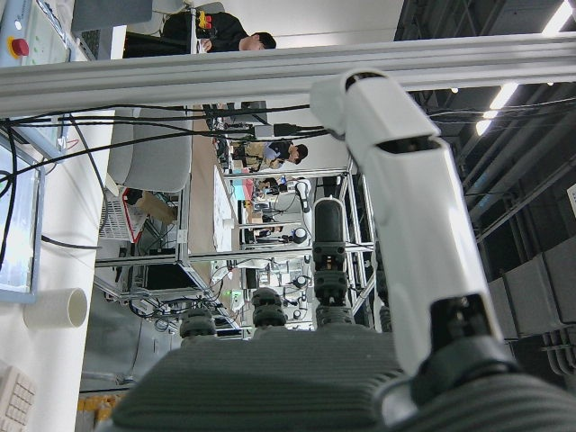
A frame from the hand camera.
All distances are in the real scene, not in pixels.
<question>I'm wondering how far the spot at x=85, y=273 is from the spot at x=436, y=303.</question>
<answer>121 centimetres</answer>
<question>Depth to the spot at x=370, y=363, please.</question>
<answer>12 centimetres</answer>
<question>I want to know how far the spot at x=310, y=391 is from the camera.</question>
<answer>10 centimetres</answer>
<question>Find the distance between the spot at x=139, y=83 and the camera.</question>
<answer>54 centimetres</answer>
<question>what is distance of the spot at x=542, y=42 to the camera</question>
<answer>54 centimetres</answer>
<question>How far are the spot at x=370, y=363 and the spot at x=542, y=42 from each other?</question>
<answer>59 centimetres</answer>
